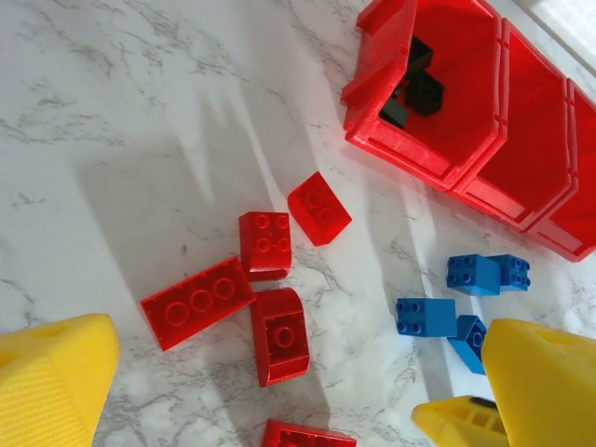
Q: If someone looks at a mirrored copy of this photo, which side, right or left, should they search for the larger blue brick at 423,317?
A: Left.
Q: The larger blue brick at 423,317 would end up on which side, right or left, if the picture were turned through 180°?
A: Left.
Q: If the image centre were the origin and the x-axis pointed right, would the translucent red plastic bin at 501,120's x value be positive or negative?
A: Positive.
